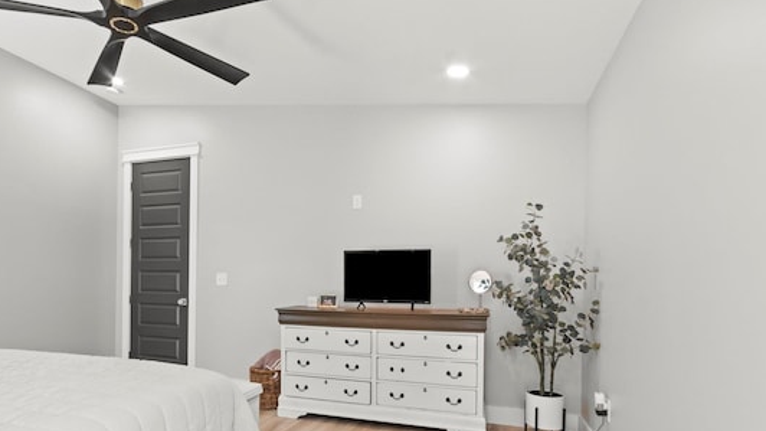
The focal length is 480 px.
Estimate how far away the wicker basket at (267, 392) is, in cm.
396.3
